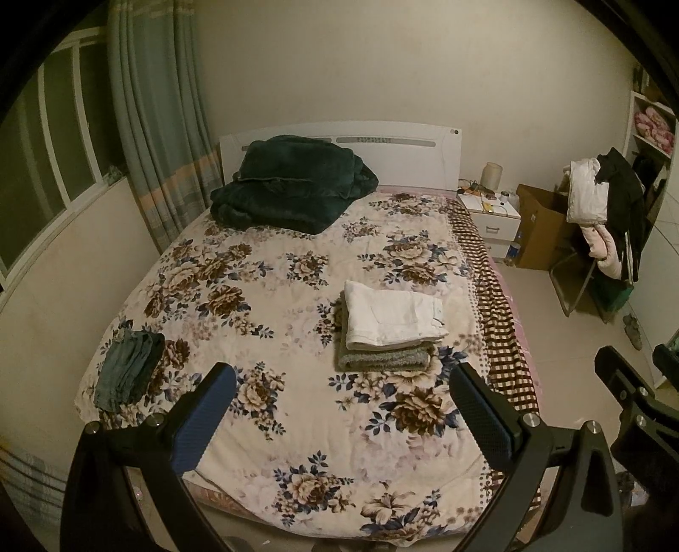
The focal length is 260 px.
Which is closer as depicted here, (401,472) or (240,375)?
(401,472)

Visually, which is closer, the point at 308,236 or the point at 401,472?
the point at 401,472

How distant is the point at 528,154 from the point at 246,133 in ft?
7.042

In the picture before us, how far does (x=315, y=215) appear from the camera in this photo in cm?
125.7

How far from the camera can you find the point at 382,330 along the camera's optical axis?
0.681m

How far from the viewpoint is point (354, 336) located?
0.652m

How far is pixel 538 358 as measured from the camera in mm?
1162

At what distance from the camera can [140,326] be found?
0.827 meters

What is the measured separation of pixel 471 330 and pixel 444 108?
4.862 feet

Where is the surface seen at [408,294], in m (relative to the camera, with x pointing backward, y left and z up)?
(-0.772, -0.208, -0.024)

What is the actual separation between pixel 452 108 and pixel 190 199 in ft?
6.333

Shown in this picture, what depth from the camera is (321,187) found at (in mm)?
1345

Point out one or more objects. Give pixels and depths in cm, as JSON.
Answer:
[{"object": "dark green blanket", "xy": [293, 183], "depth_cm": 129.9}, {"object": "floral bed", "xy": [276, 297], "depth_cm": 93.5}, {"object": "white headboard", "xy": [403, 153], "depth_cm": 155.9}, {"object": "checked cover", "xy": [505, 340], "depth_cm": 72.0}, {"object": "cardboard box", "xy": [539, 225], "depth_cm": 140.8}, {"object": "nightstand", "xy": [492, 217], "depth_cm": 147.6}]

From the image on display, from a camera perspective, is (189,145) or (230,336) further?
(189,145)

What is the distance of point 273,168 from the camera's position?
132.9cm

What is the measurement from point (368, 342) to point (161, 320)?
0.812 meters

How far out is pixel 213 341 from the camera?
0.794m

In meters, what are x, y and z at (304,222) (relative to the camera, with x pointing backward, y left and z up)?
(-1.236, 0.175, 0.312)
